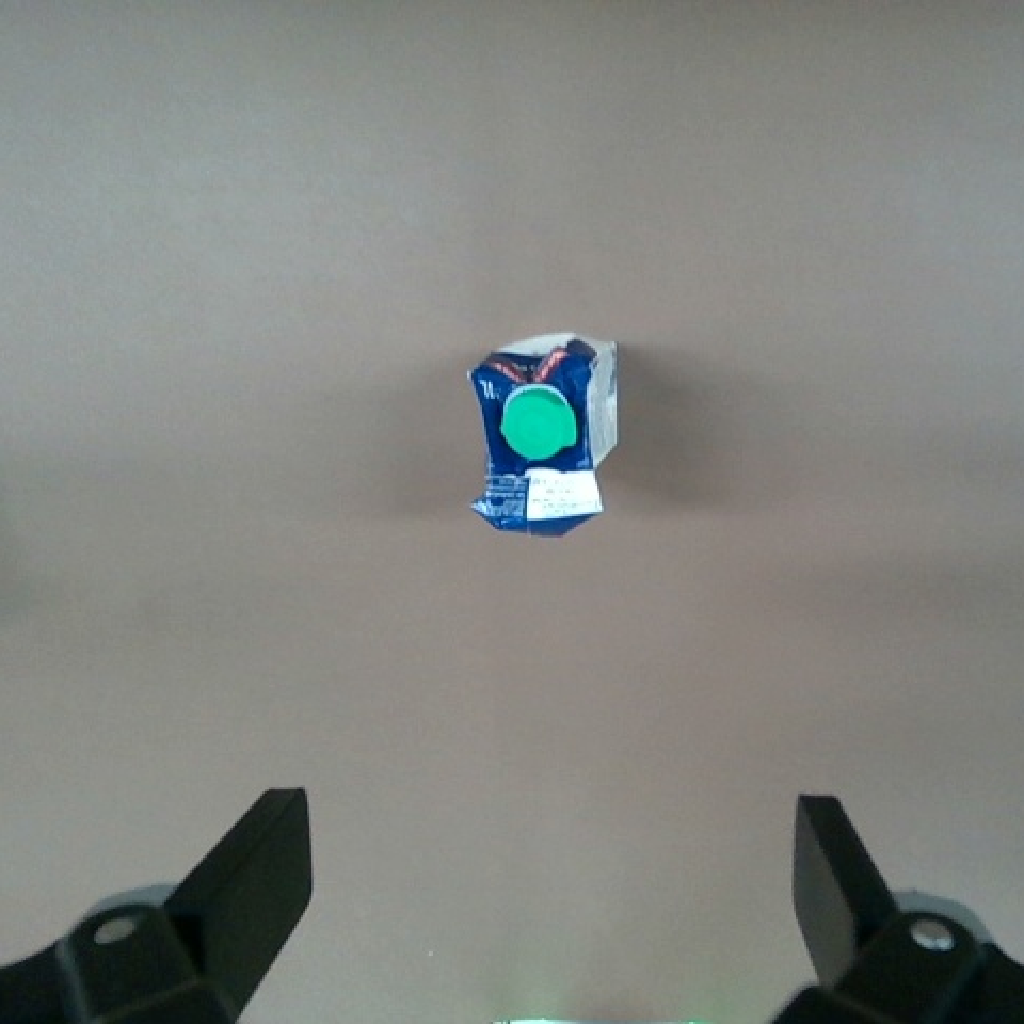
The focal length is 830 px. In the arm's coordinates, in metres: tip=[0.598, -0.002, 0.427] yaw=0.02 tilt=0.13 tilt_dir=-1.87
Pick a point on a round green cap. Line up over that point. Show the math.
Round green cap: at (536, 417)
Spot straight below the gripper: (617, 456)
Offset right in the picture ≈ -0.032 m
Offset up in the picture ≈ 0.052 m
Picture right, in the arm's axes = (cos(yaw), sin(yaw)) = (cos(0.02), sin(0.02)) = (1.000, 0.020)
Picture up, in the arm's axes = (-sin(yaw), cos(yaw)) = (-0.020, 1.000)
Move = offset right × picture right + offset up × picture up = -0.032 × (1.000, 0.020) + 0.052 × (-0.020, 1.000) = (-0.033, 0.051) m
Goal = tip + move = (0.598, -0.002) + (-0.033, 0.051) = (0.565, 0.049) m
Length of the move = √((-0.033)² + 0.051²) = 0.061 m
Lined up already (within 0.02 m)? 0.061 ≥ 0.02, so no
